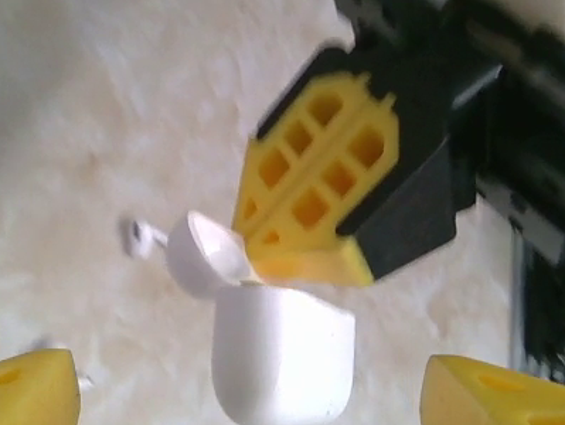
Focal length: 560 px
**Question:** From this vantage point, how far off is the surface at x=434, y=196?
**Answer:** 15.6 centimetres

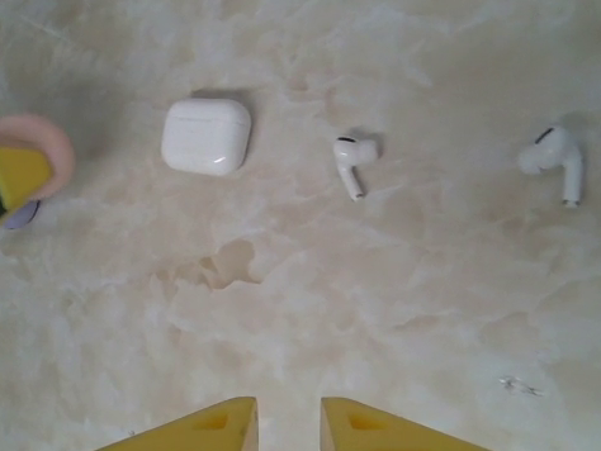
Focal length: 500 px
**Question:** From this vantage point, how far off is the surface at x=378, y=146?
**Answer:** 25.3 centimetres

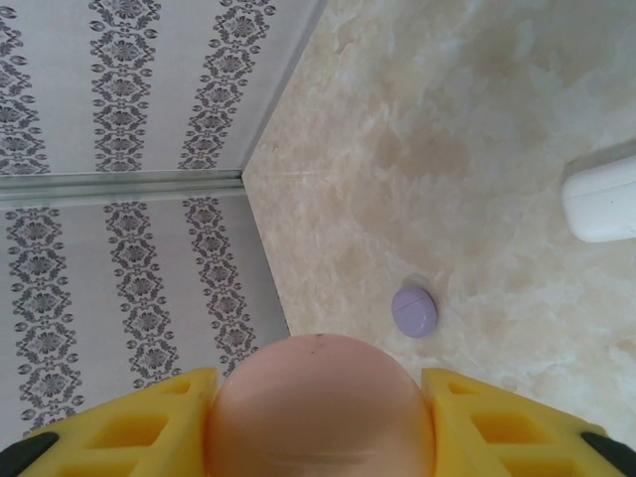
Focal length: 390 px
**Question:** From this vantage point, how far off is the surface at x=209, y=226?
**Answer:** 74.4 centimetres

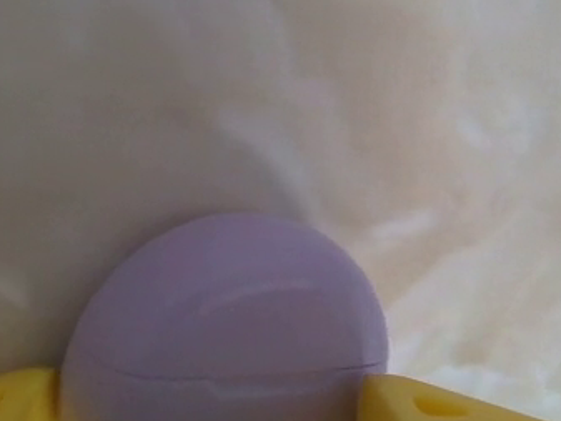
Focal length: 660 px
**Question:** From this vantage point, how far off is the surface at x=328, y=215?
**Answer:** 11.2 centimetres

